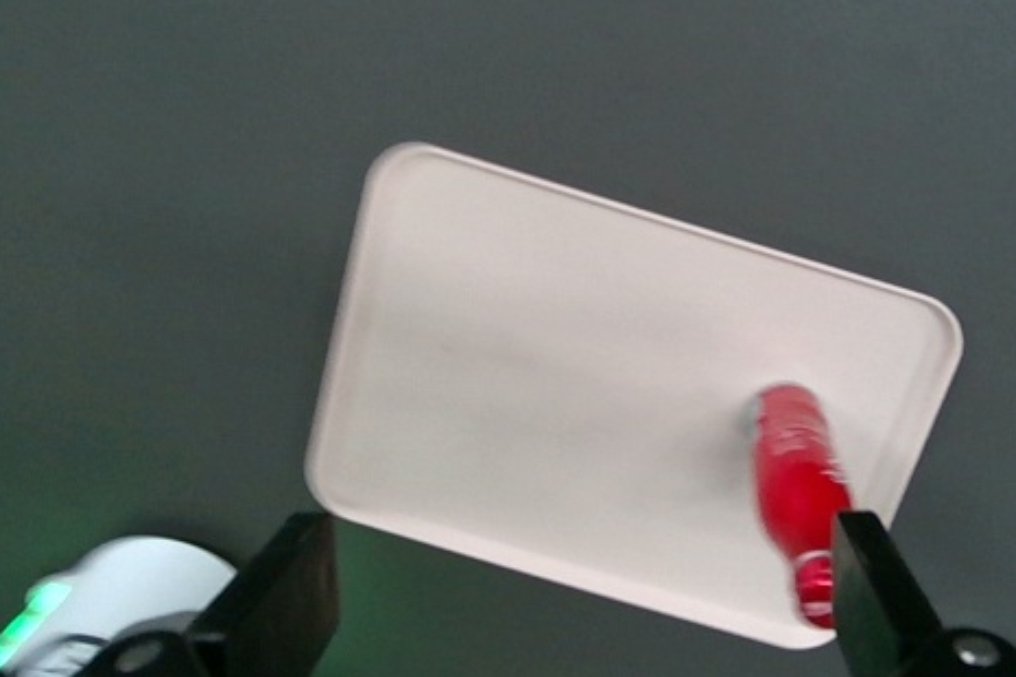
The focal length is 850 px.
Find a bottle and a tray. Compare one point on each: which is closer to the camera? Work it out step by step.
Bottle: at (796, 496), depth ≈ 40.8 cm
Tray: at (577, 389), depth ≈ 53.3 cm
Depths: 40.8 < 53.3
Closer to the camera: bottle
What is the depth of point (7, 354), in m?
0.548
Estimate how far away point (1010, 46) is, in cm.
47.4
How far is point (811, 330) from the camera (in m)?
0.517
